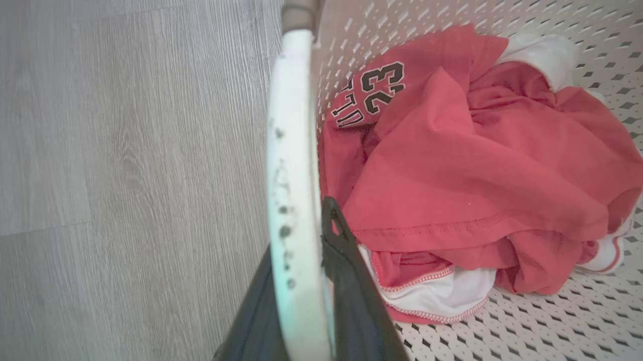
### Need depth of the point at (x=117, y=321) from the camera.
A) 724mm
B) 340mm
B)

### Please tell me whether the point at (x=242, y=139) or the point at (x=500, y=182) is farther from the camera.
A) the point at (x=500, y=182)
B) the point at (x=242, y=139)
B)

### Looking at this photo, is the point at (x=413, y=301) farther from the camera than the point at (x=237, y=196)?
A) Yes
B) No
B)

